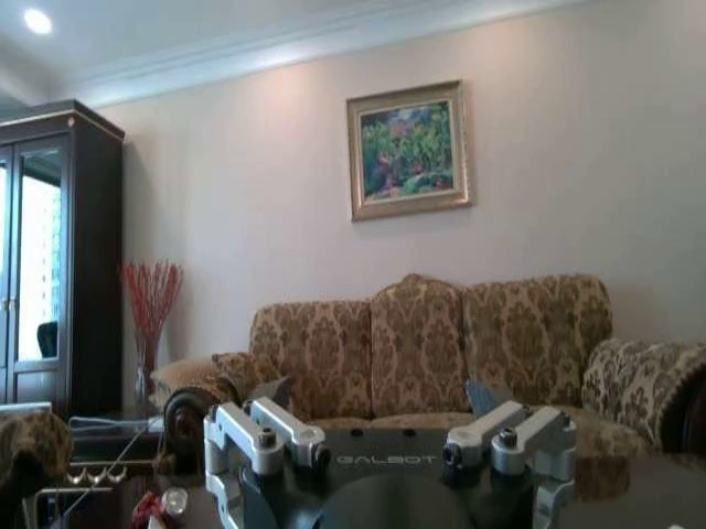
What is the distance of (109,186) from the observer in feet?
8.418

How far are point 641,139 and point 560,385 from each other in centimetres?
130.0

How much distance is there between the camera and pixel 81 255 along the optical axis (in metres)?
2.308

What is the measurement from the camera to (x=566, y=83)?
2254mm

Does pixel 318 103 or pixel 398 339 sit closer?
pixel 398 339

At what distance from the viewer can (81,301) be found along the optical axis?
2294 mm

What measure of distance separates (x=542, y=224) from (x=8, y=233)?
3416 millimetres

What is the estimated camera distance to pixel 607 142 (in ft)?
7.136

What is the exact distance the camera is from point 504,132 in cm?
229.1

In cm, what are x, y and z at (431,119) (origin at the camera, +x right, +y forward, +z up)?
(48.9, 236.4, 74.0)

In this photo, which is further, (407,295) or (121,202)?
(121,202)

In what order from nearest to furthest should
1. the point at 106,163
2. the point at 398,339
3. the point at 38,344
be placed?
1. the point at 398,339
2. the point at 38,344
3. the point at 106,163

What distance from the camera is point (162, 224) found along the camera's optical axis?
263.8 cm

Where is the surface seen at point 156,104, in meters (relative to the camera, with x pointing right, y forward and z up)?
(-1.561, 2.738, 0.952)

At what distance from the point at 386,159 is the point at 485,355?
114.3 centimetres

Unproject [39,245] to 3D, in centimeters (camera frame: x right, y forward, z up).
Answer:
(-210.0, 232.2, 11.3)

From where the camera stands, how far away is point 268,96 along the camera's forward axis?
2.587 m

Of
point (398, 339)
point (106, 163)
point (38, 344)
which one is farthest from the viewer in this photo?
point (106, 163)

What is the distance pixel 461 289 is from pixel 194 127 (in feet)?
6.951

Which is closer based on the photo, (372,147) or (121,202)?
(372,147)

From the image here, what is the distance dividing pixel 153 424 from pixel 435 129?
2.049 meters

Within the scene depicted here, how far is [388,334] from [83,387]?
1988 mm

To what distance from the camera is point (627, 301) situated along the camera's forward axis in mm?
2061
